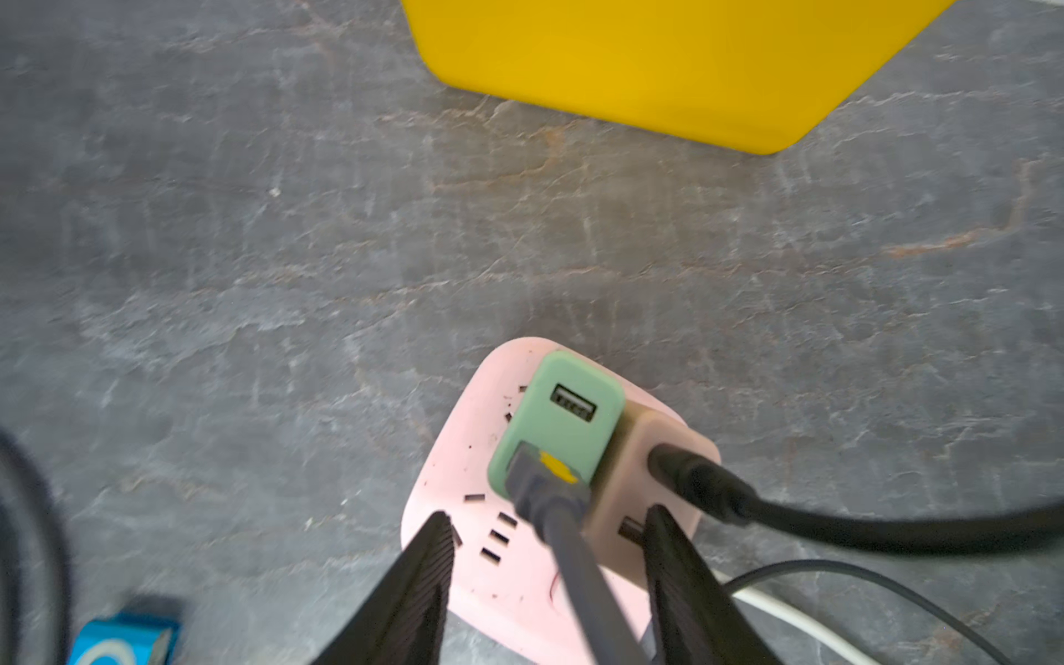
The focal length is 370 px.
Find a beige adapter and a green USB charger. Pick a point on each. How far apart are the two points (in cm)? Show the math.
Beige adapter: at (626, 490), depth ≈ 9.1 cm
Green USB charger: at (571, 407), depth ≈ 9.9 cm
Gap across the image ≈ 2.2 cm
Depth gap = 9.9 - 9.1 = 0.8 cm
Distance = sqrt(gap across the image^2 + depth gap^2) = sqrt(2.2^2 + 0.8^2) = 2.3 cm
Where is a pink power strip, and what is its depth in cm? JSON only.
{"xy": [507, 592], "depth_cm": 12.7}
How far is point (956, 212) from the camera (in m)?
0.197
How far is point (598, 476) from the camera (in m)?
0.099
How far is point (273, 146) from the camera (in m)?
0.186
